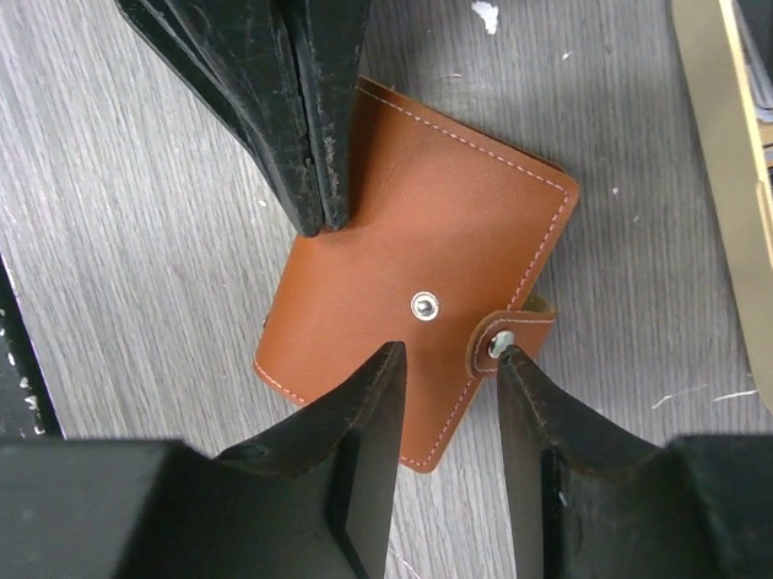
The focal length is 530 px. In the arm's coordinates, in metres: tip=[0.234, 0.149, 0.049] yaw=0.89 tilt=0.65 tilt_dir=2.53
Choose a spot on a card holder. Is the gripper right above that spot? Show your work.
Card holder: at (420, 277)
Spot straight below the gripper: (450, 342)
Error right in the picture: about -0.009 m
Error up in the picture: about 0.020 m
Picture right, in the arm's axes = (cos(yaw), sin(yaw)) = (cos(0.89), sin(0.89)) = (0.629, 0.777)
Picture up, in the arm's axes = (-sin(yaw), cos(yaw)) = (-0.777, 0.629)
Move = error right * picture right + error up * picture up = -0.009 * (0.629, 0.777) + 0.020 * (-0.777, 0.629) = (-0.021, 0.006) m
Goal = tip + move = (0.234, 0.149) + (-0.021, 0.006) = (0.213, 0.155) m
Distance to move = sqrt((-0.021)^2 + 0.006^2) = 0.022 m
Lined up (within 0.02 m)? 0.022 >= 0.02, so no
